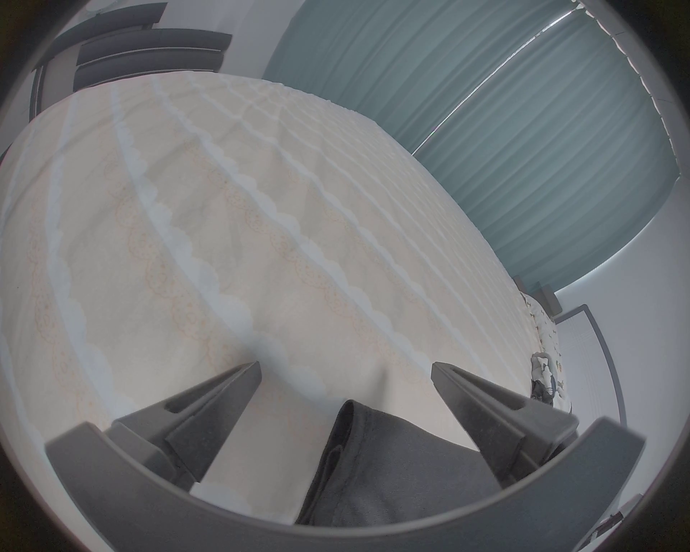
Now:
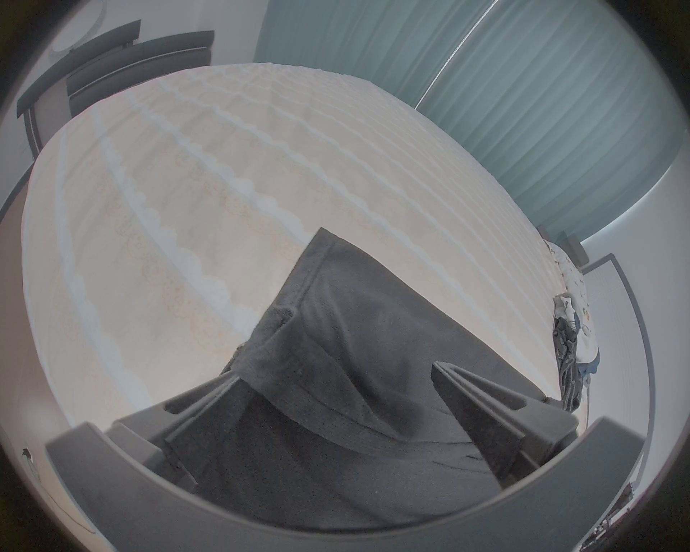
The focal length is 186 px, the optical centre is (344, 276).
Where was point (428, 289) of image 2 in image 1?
[444, 419]
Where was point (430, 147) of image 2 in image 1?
[434, 210]
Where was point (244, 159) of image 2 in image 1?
[235, 252]
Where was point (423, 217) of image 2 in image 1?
[440, 322]
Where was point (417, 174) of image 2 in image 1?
[430, 255]
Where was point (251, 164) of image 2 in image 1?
[245, 264]
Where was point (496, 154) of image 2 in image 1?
[482, 207]
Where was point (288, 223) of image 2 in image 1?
[306, 386]
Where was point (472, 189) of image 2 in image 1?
[470, 258]
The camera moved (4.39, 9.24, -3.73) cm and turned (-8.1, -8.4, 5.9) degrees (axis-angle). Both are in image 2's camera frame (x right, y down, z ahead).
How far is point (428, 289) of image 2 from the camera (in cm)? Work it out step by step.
Same point in image 1: (444, 419)
Lens distortion: too large to triangulate
Depth by eye ≈ 17.5 cm
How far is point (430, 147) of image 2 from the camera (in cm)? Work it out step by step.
Same point in image 1: (434, 210)
Lens distortion: too large to triangulate
Depth by eye ≈ 43.1 cm
